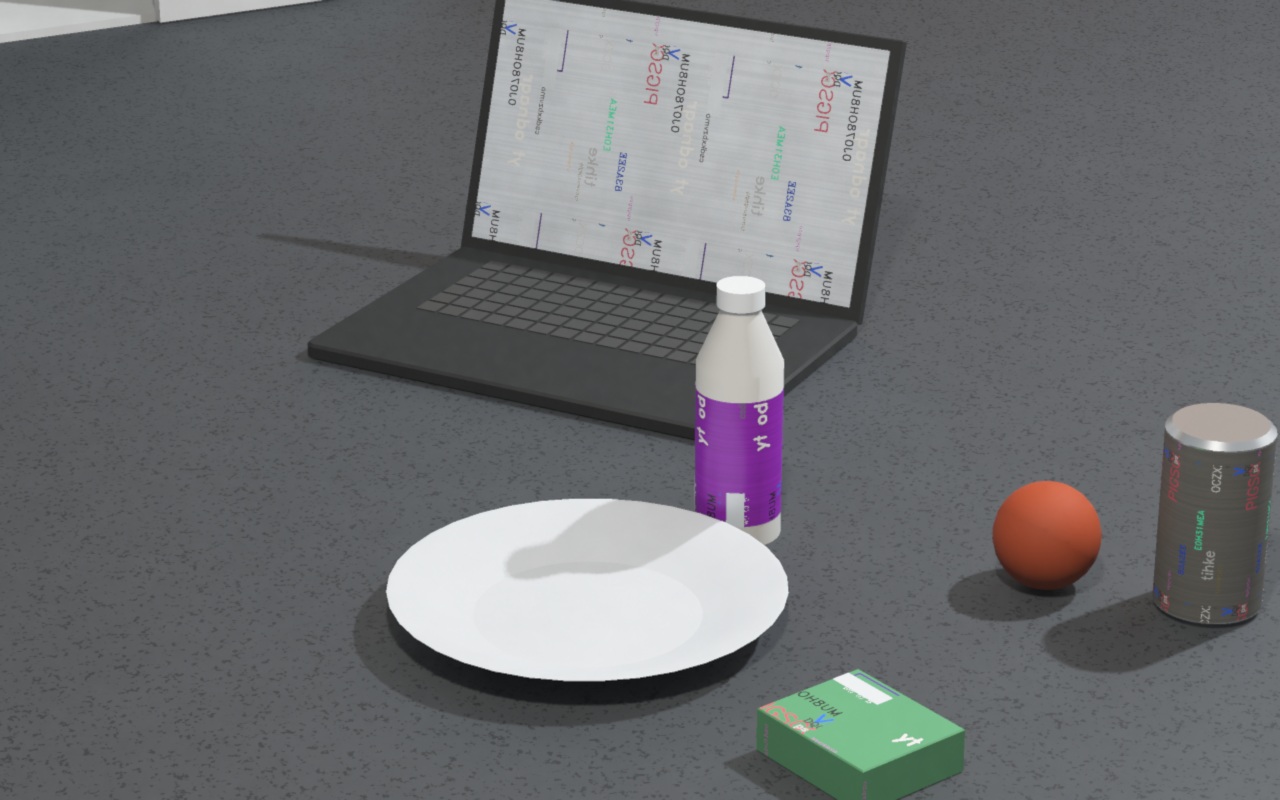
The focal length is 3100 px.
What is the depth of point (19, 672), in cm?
181.1
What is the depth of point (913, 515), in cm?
200.8
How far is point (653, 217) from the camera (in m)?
2.35
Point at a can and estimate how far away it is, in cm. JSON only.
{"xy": [1214, 514], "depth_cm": 183.2}
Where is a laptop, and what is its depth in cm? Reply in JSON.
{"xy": [645, 208], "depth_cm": 235.5}
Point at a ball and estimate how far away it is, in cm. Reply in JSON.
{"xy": [1046, 535], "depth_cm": 187.2}
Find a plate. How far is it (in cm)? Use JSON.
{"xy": [587, 589], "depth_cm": 190.1}
